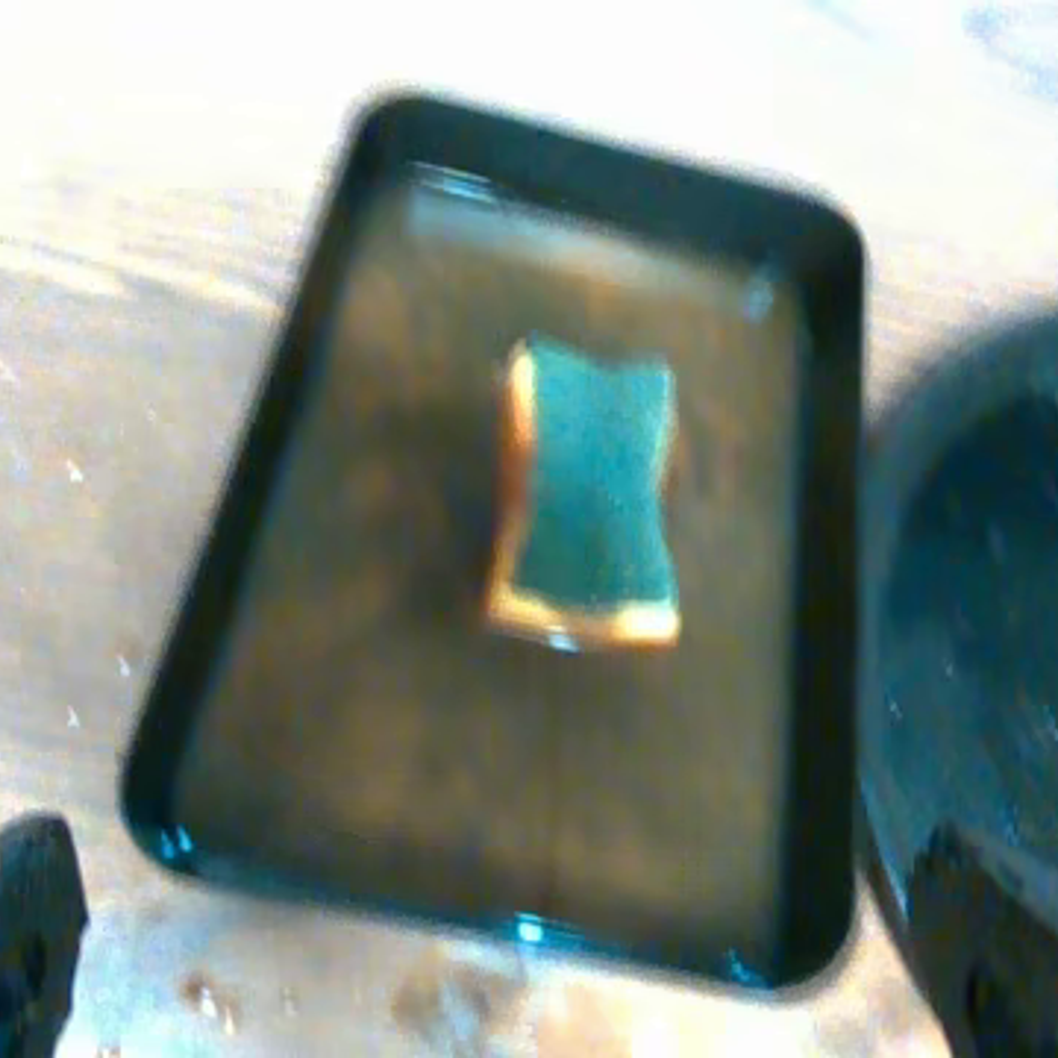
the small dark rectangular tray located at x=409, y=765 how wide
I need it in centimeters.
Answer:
18.7 centimeters
